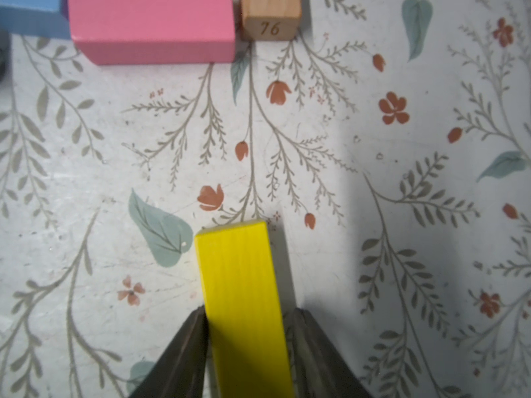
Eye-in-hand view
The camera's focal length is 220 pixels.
1. Switching this landscape shot to portrait by rotating it 90 degrees to the right, is the pink block at column 126, row 32 above or below the yellow block at column 232, row 249?
above
2. Suppose the light blue block at column 27, row 17 leans over sideways onto the tan block at column 270, row 17. Which side of the light blue block at column 27, row 17 should be propped, right or left, camera's view?
right
3. After a left-right flip of the image, is the pink block at column 126, row 32 to the right or left of the tan block at column 270, row 17?
right
